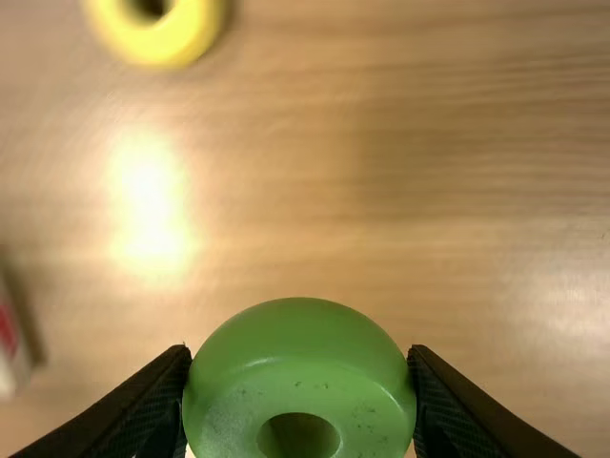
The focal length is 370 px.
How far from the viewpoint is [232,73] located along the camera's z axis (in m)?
0.163

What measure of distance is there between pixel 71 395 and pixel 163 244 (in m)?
0.134

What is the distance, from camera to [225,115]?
0.557ft

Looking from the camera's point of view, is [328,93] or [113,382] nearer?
[328,93]

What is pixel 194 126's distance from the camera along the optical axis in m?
0.172

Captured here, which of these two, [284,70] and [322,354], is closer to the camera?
[322,354]

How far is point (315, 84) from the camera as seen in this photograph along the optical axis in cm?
16.4

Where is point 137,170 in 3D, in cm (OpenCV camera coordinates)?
(-7.9, -3.0, 18.1)

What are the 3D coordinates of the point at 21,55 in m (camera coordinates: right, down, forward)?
(-0.122, -0.077, 0.162)

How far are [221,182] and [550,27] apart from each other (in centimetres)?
15.9

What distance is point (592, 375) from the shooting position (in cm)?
22.3

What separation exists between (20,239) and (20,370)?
78 mm

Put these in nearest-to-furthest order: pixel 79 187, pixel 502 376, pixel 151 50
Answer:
pixel 151 50, pixel 79 187, pixel 502 376

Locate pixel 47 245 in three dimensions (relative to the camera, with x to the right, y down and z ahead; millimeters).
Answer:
(-136, 8, 198)

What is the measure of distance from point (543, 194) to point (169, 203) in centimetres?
18.7

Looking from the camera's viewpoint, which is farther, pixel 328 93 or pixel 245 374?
pixel 328 93

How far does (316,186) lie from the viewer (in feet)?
0.597

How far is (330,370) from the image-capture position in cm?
6.8

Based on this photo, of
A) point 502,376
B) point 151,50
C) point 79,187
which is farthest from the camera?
point 502,376

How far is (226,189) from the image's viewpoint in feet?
0.602

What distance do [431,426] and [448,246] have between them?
0.129 m

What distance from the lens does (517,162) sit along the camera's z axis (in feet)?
0.575
